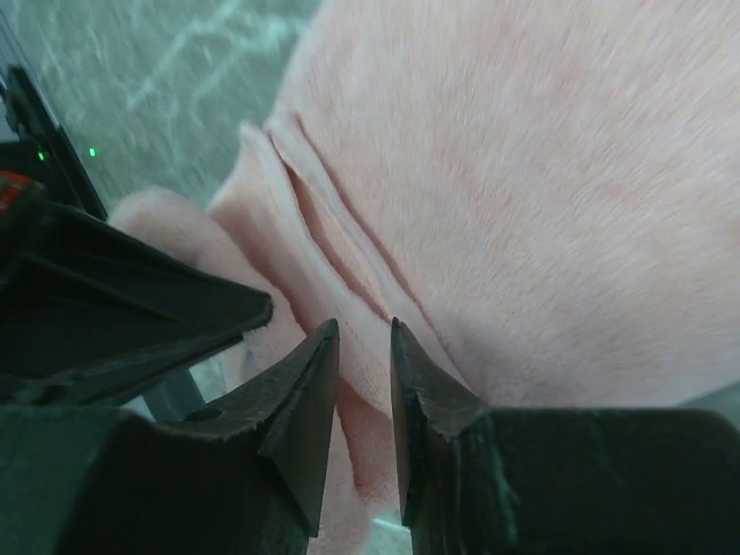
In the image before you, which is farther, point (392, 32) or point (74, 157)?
point (74, 157)

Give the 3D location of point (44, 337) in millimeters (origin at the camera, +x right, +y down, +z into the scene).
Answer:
(-101, 19, 136)

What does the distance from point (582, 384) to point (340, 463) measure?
0.098m

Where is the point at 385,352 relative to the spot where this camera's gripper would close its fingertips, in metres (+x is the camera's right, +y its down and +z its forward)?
(0.008, 0.013, 0.039)

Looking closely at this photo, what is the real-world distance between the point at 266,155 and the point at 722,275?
0.171 meters

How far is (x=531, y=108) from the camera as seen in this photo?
0.458 feet

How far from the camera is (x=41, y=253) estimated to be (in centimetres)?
14.2

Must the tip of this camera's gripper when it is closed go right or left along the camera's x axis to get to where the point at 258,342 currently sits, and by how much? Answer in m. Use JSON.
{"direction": "left", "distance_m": 0.045}

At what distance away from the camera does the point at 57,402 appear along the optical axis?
12.6 cm

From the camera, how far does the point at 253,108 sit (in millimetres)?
225

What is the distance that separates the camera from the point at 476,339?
0.172 m

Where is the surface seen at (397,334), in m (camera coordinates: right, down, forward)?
(0.005, 0.017, 0.133)

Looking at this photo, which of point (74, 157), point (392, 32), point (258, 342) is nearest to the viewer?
point (392, 32)

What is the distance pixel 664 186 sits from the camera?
0.123 metres

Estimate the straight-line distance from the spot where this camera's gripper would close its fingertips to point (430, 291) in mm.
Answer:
42

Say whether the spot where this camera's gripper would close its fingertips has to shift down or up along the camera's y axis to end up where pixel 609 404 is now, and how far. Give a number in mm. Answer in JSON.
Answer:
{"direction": "down", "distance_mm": 22}

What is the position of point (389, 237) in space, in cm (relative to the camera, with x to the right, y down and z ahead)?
(0.4, -1.5, 18.5)

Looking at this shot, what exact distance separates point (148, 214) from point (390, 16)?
0.401 feet

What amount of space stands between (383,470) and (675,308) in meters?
0.129

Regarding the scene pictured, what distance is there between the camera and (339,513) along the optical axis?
0.592ft

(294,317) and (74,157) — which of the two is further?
(74,157)

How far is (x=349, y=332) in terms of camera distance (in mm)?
197

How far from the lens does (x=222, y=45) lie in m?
0.227

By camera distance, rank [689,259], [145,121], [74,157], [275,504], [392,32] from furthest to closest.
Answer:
1. [74,157]
2. [145,121]
3. [392,32]
4. [689,259]
5. [275,504]

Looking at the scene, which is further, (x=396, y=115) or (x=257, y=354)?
(x=257, y=354)

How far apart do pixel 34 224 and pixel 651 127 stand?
0.185 meters

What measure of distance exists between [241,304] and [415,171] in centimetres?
8.5
